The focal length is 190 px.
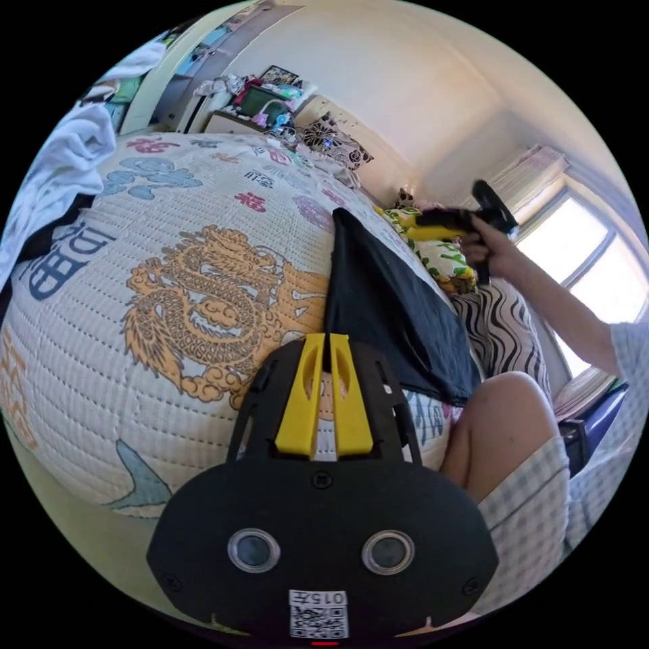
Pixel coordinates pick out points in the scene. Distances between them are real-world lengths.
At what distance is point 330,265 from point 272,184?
0.930 feet

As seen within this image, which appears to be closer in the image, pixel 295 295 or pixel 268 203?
pixel 295 295

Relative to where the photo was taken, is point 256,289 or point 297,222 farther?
point 297,222

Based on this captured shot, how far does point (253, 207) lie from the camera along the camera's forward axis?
27.1cm

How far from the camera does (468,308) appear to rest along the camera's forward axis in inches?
53.47

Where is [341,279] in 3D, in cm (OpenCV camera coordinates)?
(2.5, -8.4, 30.1)

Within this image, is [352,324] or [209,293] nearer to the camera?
[209,293]

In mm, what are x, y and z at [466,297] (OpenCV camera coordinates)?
(1265, -306, 1426)

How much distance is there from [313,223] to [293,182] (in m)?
0.28

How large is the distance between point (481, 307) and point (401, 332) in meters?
1.36

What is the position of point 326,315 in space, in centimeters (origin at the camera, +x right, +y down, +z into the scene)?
(-0.1, -2.0, 24.7)

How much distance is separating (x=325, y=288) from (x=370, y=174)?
2.64 metres

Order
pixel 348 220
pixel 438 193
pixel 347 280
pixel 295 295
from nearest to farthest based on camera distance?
1. pixel 295 295
2. pixel 347 280
3. pixel 348 220
4. pixel 438 193

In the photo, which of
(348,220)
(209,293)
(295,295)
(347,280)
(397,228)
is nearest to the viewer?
(209,293)

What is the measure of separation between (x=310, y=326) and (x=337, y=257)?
167mm

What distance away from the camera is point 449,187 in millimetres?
2004

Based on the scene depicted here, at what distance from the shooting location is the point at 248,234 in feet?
0.76

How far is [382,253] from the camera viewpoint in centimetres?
41.2

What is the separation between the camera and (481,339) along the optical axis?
1181 millimetres

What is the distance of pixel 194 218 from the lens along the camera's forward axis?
184 mm

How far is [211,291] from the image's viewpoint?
0.16 m

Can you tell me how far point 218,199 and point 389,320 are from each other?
358 mm

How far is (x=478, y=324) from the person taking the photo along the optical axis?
4.050 ft
